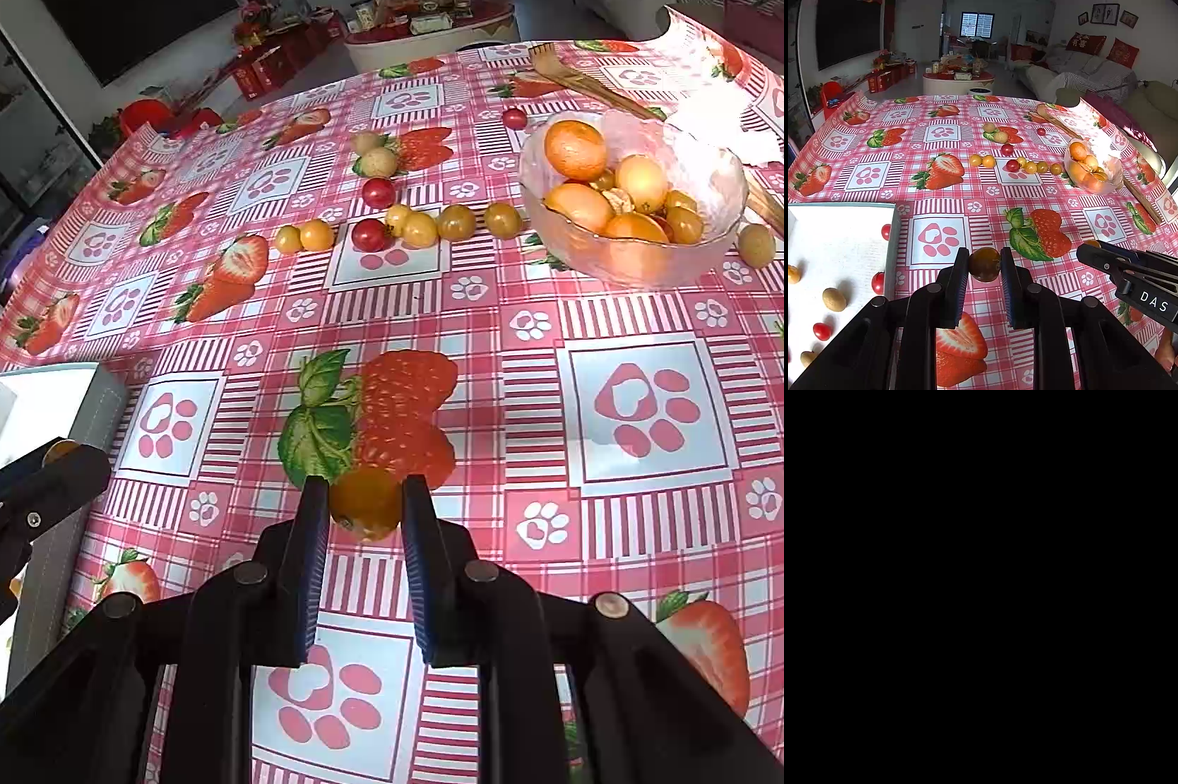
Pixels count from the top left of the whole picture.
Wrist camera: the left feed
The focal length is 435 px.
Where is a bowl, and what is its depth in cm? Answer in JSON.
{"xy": [631, 202], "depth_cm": 18.5}
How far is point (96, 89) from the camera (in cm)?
167.6
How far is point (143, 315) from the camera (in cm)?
32.3
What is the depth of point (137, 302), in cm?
34.0
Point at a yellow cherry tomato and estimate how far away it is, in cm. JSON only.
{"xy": [366, 503], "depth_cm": 11.1}
